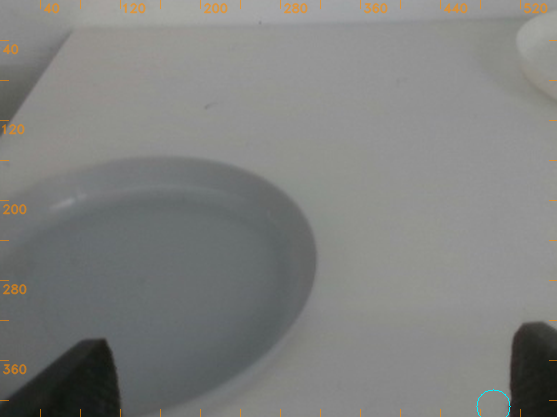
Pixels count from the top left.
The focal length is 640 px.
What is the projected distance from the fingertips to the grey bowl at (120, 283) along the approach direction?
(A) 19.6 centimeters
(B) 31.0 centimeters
A

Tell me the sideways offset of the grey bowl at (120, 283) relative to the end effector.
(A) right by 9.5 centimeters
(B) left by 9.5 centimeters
B

